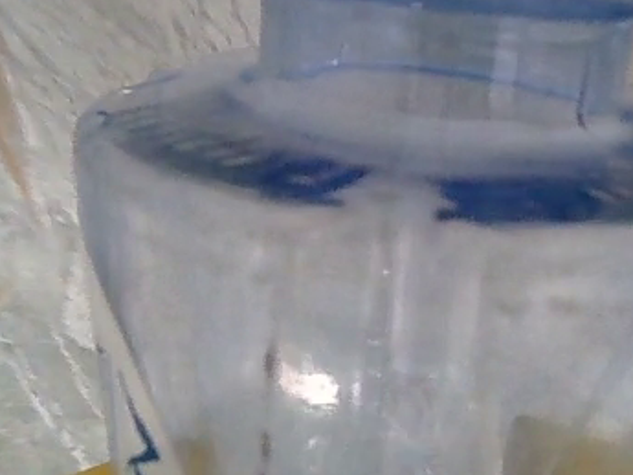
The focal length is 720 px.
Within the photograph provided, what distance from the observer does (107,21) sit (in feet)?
0.461

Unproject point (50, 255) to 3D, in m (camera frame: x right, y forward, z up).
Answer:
(-0.057, 0.157, -0.004)

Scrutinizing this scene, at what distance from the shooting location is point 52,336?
0.531 ft

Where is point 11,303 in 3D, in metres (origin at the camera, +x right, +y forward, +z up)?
(-0.067, 0.162, -0.014)

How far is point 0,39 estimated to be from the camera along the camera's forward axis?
0.146m

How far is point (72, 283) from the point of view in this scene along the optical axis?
0.516ft

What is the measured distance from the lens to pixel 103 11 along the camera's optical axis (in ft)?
0.459

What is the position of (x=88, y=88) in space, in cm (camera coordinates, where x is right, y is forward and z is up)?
(-4.5, 14.5, 3.0)

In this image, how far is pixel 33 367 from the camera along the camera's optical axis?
0.165 meters

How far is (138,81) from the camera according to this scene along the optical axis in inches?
5.59

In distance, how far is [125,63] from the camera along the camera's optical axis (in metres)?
0.142

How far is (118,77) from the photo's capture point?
14.3 centimetres
